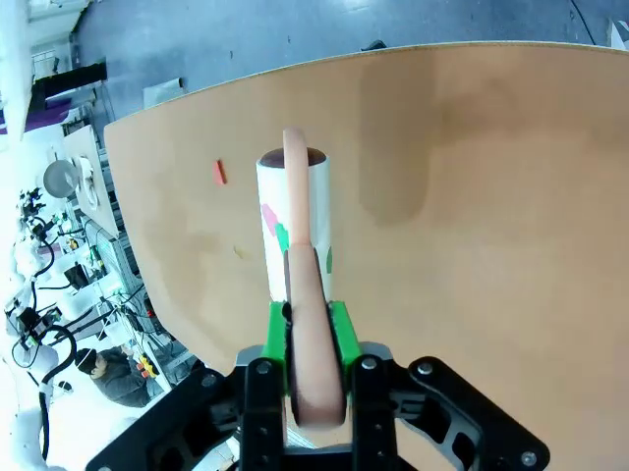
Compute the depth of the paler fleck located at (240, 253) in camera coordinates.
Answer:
19.0 inches
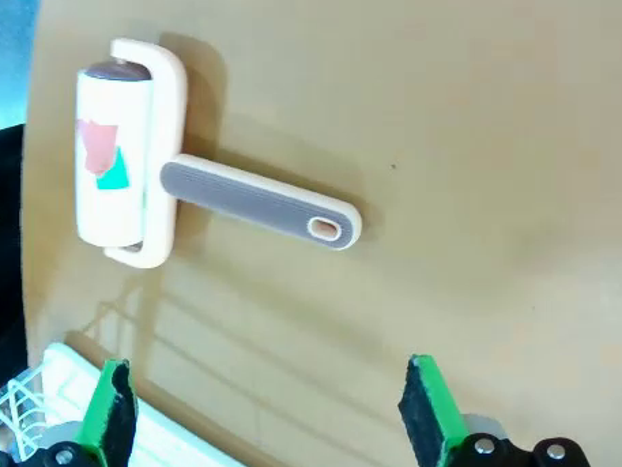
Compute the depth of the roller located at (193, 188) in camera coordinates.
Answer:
9.9 inches
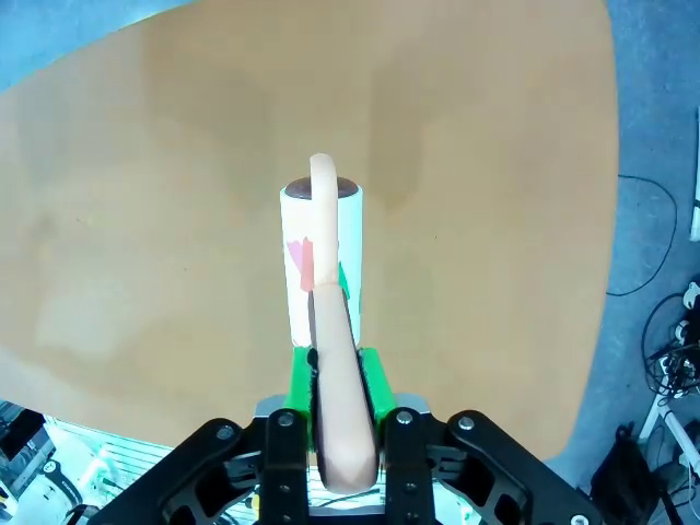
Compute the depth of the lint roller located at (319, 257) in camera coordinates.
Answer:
7.4 inches
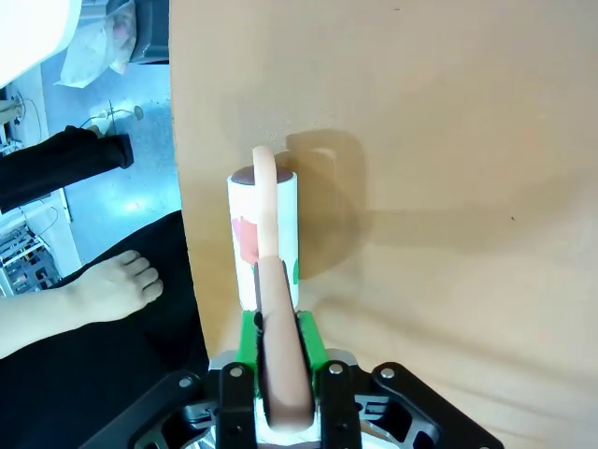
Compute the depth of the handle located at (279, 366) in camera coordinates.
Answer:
4.4 inches
